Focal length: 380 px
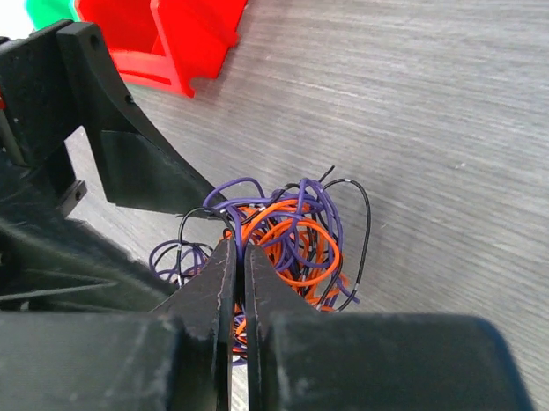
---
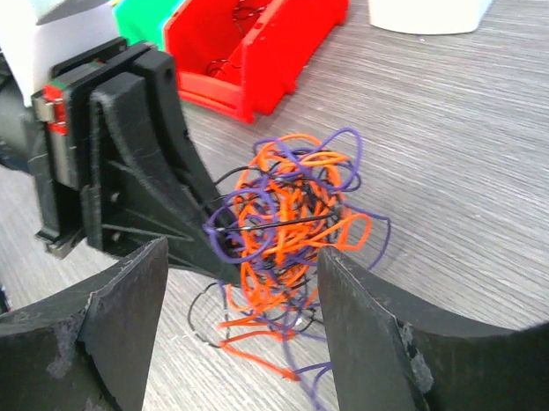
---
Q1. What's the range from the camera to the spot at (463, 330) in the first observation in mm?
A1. roughly 35 millimetres

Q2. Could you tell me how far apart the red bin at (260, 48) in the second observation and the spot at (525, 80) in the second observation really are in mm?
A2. roughly 192 millimetres

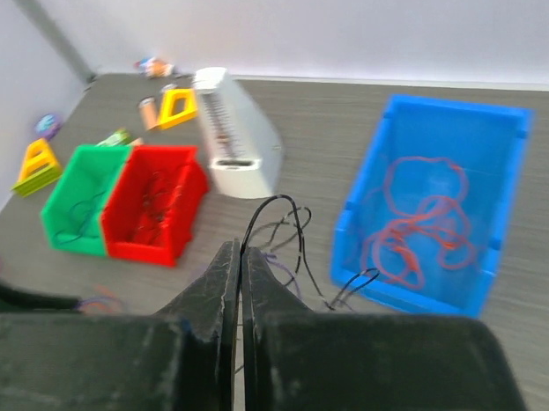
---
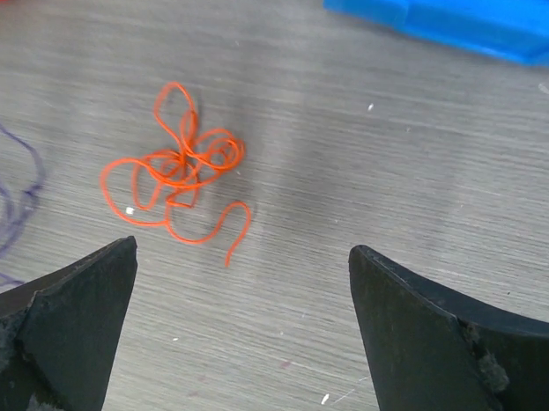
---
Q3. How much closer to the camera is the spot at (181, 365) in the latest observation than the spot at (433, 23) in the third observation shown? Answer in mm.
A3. 297 millimetres

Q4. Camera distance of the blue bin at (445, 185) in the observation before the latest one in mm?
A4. roughly 530 millimetres

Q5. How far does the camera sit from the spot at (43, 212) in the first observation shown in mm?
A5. roughly 131 millimetres

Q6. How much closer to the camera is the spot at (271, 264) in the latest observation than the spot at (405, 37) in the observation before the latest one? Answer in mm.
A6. 344 millimetres

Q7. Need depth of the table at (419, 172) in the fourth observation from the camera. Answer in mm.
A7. roughly 239 millimetres

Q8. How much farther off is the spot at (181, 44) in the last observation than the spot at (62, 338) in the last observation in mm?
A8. roughly 157 millimetres

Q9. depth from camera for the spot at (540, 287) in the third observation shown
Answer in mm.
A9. roughly 441 millimetres

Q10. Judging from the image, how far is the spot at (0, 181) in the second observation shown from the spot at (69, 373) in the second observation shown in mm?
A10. roughly 583 millimetres

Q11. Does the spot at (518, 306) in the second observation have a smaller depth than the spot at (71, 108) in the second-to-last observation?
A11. yes

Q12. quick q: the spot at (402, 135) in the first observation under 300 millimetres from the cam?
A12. yes

